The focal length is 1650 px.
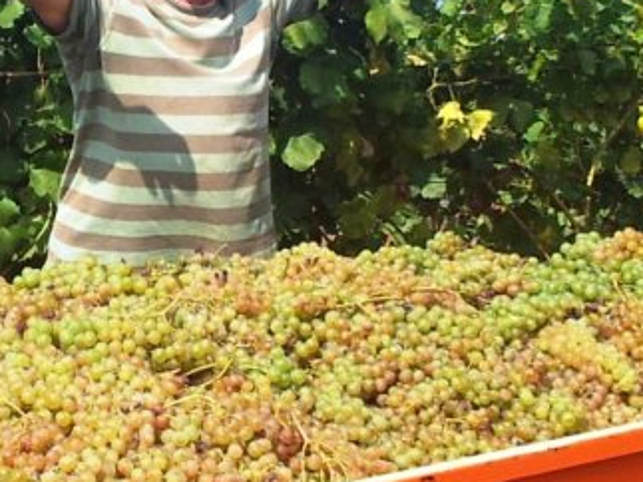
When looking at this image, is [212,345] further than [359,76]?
No

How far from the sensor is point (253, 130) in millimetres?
3772

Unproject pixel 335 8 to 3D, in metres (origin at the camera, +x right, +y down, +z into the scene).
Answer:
(0.04, -0.74, 5.27)

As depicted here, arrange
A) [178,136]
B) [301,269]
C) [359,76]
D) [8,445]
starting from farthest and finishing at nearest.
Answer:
[359,76]
[178,136]
[301,269]
[8,445]

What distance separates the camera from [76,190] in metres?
3.74

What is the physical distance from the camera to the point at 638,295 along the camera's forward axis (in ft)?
11.0

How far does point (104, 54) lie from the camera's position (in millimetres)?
3652

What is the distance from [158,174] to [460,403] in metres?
1.29

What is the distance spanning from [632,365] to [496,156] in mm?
3471

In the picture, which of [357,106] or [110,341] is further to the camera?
[357,106]

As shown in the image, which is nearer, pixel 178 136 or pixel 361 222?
pixel 178 136

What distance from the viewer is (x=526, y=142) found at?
6.39 metres

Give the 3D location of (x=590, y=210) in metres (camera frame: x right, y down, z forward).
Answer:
(1.09, -0.13, 6.97)

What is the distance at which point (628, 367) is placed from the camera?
284 cm

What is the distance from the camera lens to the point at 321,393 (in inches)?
99.1

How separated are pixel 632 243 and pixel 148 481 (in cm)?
183

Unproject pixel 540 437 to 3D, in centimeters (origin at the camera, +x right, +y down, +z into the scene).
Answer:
(32, 29, 256)

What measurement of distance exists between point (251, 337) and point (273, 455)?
44cm

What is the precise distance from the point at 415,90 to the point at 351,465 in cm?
355

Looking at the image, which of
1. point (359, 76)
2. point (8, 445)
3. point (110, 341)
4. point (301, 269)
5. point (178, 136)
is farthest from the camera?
point (359, 76)

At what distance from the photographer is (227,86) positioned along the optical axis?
3.73 m

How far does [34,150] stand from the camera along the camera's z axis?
494 centimetres

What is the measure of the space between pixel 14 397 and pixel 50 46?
277 cm
